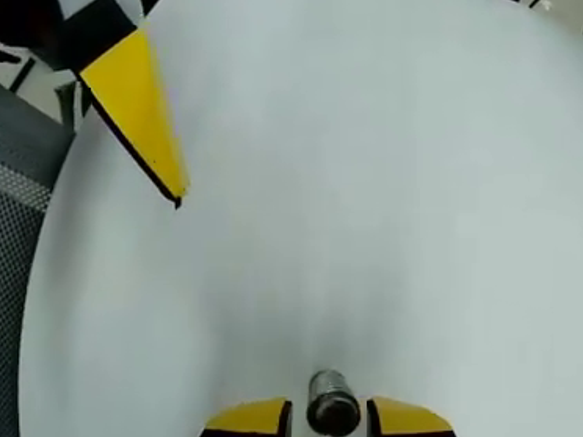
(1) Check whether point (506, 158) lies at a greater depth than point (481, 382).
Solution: yep
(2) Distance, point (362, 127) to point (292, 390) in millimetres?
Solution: 140 millimeters
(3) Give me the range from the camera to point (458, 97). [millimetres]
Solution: 186 millimeters
